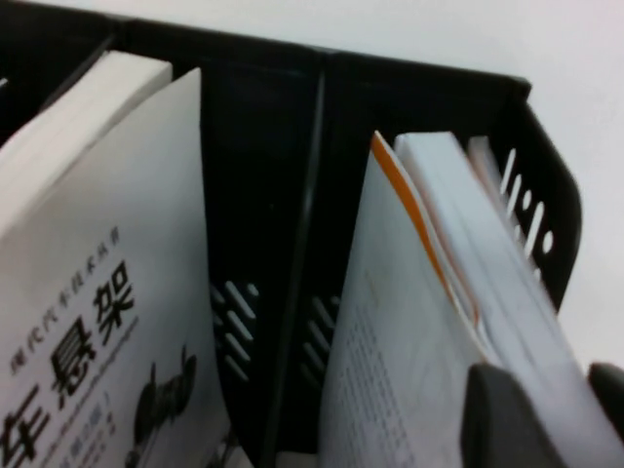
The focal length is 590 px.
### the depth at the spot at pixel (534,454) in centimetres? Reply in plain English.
Close to 8.3 cm.

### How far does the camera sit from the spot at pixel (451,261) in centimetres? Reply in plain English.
15.6 cm or so.

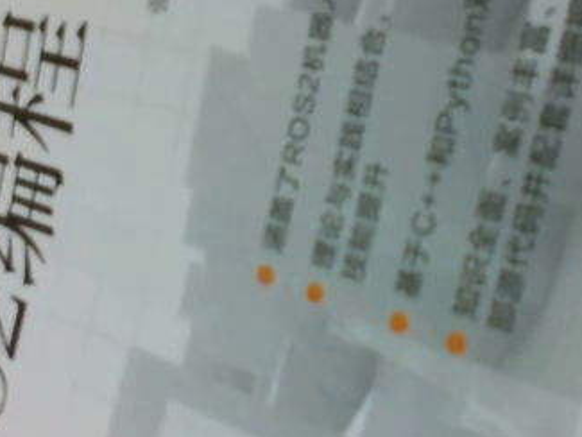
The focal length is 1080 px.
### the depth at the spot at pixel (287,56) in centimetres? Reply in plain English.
Close to 14.8 cm.

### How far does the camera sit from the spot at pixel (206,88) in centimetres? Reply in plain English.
15.5 cm or so.

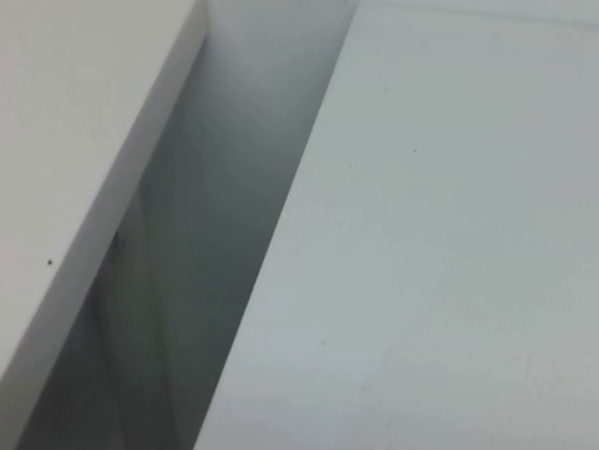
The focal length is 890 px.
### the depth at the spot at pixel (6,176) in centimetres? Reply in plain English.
Close to 41.7 cm.

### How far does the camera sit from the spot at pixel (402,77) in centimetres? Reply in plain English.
49.1 cm or so.

